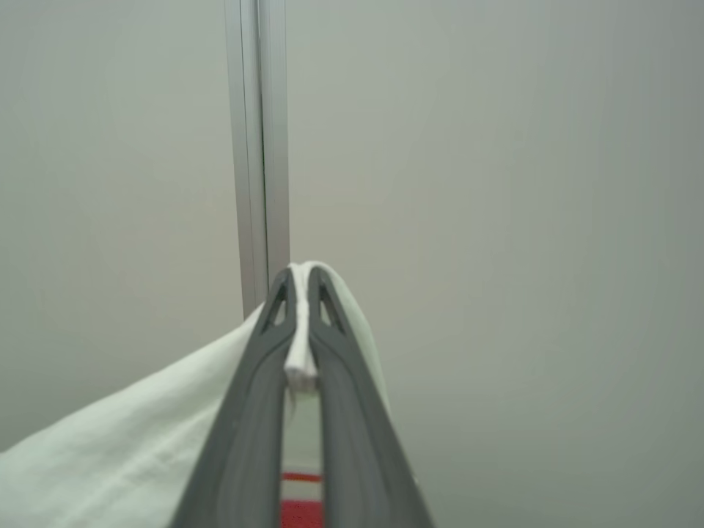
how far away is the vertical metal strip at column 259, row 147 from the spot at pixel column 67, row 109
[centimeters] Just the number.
25.9

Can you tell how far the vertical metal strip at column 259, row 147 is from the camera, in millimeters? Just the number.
422

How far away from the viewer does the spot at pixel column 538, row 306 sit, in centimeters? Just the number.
45.8

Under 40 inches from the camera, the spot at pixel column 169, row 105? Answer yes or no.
Yes.

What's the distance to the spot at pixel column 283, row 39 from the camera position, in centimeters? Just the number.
38.9

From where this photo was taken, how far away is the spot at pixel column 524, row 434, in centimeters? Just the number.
50.6

